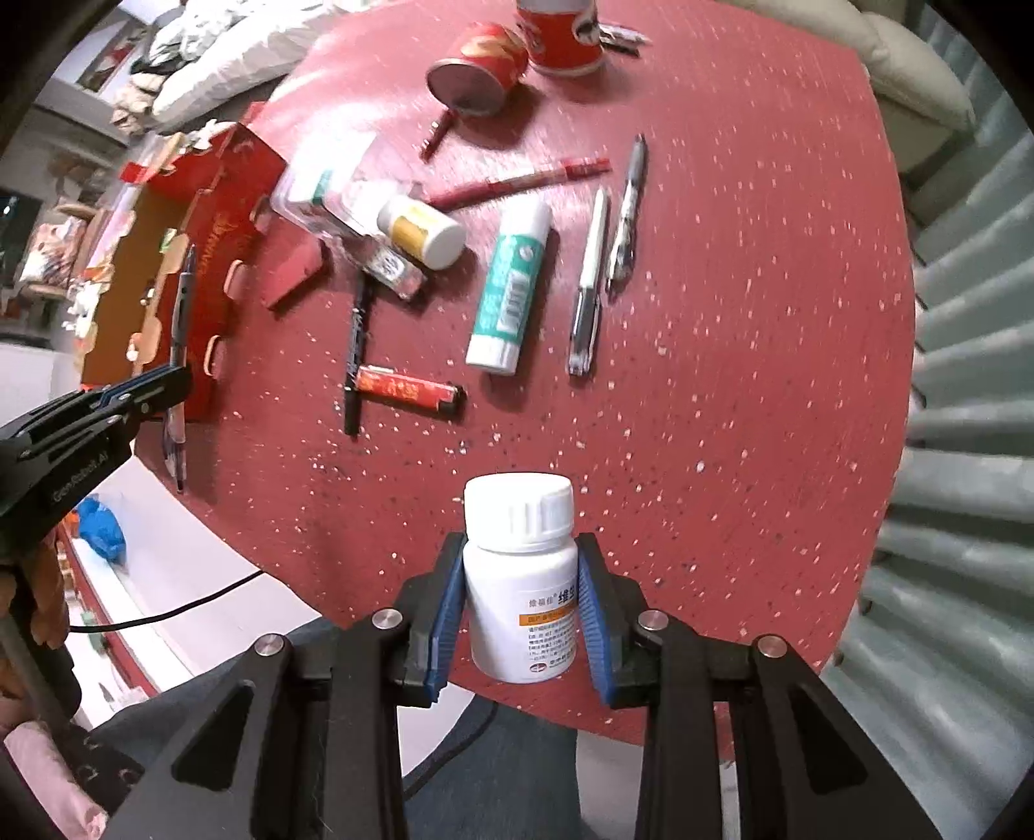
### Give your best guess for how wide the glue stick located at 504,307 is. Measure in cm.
2.9cm

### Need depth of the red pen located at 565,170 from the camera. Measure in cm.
23.9cm

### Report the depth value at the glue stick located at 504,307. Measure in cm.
22.4cm

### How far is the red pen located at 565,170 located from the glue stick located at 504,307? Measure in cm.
12.6cm

